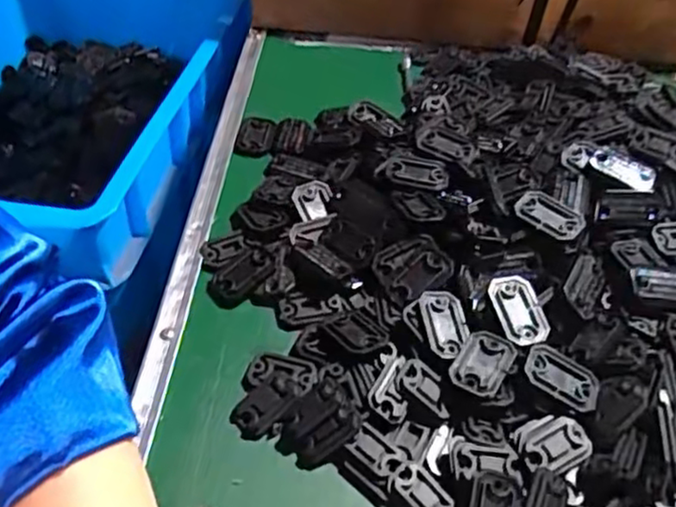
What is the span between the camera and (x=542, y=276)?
1.376ft

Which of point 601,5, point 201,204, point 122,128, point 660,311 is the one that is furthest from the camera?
point 122,128

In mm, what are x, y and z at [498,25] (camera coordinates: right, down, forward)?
(143, -203, 609)

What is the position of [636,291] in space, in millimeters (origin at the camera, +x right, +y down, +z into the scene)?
(177, 23, 409)

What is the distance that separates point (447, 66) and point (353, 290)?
269 millimetres

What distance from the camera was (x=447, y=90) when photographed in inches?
22.03

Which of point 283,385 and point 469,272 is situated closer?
point 283,385

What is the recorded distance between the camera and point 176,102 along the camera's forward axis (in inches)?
23.39

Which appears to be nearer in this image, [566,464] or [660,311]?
[566,464]

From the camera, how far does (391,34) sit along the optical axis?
623 millimetres

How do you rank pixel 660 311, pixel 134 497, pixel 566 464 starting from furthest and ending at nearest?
pixel 660 311
pixel 566 464
pixel 134 497

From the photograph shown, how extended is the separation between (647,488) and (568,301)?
0.360ft

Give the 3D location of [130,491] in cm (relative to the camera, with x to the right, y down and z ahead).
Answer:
(-8.5, 9.7, 27.7)

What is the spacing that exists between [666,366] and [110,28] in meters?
0.85

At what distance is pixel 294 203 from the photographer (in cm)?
46.4

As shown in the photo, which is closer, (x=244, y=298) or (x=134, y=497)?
(x=134, y=497)

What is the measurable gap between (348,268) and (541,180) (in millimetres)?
150

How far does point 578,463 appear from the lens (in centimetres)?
35.2

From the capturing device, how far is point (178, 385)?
38.3cm

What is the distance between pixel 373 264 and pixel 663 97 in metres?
0.30

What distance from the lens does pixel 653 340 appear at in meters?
0.39

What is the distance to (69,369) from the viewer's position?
0.951 ft

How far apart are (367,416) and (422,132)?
0.22 m
